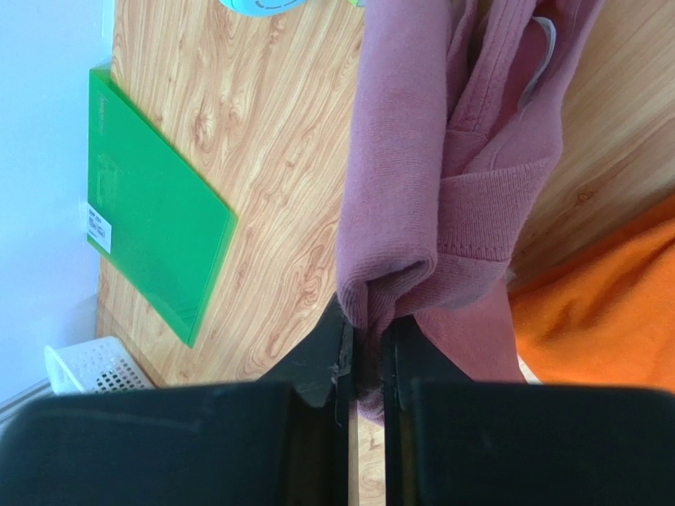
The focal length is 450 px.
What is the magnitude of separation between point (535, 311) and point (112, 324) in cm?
83.7

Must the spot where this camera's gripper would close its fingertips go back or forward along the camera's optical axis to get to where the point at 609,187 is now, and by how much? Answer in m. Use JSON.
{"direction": "forward", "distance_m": 0.091}

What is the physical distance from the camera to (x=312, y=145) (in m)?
0.374

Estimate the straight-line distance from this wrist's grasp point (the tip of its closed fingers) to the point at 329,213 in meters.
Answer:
0.250

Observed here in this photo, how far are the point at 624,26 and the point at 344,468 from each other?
24.5 centimetres

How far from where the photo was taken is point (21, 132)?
1.735 ft

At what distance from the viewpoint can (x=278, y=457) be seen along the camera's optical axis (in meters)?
0.037

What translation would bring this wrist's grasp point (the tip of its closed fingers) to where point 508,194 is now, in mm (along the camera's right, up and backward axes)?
(37, 33, 24)

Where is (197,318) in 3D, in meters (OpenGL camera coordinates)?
(-0.191, -0.090, -0.643)

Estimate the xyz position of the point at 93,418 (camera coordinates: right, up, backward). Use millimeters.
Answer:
(-18, -12, -35)

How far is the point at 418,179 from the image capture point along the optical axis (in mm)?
101

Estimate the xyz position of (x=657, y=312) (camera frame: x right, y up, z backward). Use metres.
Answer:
(0.166, -0.031, -0.220)

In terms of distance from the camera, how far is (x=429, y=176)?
0.103 metres

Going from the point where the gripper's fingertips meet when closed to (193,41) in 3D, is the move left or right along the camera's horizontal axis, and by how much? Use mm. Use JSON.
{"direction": "left", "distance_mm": 140}

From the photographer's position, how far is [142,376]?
869 millimetres

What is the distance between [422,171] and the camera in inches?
4.03

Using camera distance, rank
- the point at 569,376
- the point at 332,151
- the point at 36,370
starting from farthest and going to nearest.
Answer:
1. the point at 36,370
2. the point at 332,151
3. the point at 569,376

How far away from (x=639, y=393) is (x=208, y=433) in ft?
0.105

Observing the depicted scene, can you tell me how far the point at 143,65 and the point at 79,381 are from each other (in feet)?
1.881

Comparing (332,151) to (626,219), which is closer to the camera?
(626,219)

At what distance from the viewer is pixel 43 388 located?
1002 mm

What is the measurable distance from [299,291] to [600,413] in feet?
1.448

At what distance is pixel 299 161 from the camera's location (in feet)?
1.285

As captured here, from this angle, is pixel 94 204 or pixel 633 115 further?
pixel 94 204

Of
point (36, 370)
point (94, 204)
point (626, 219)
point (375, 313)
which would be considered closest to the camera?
point (375, 313)

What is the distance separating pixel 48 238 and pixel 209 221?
1.060 feet

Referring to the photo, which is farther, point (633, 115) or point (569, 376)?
point (569, 376)
